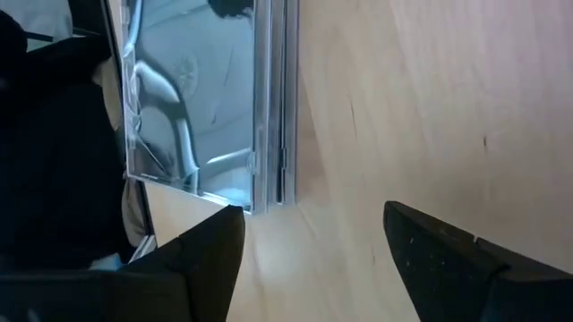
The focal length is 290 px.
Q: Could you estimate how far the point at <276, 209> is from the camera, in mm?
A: 164 millimetres.
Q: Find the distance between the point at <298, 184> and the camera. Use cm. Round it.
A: 15 centimetres.
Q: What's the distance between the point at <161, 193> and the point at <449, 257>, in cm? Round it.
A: 23 centimetres.
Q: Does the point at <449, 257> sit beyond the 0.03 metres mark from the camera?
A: Yes.
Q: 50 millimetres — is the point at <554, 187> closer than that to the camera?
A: No.
